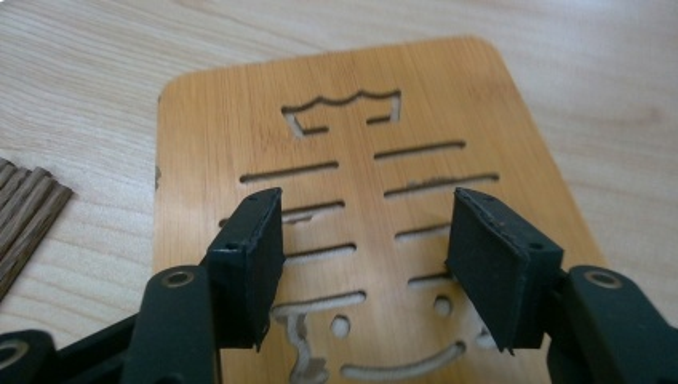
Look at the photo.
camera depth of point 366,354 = 0.099 m
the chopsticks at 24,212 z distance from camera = 0.114 m
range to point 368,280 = 0.107 m
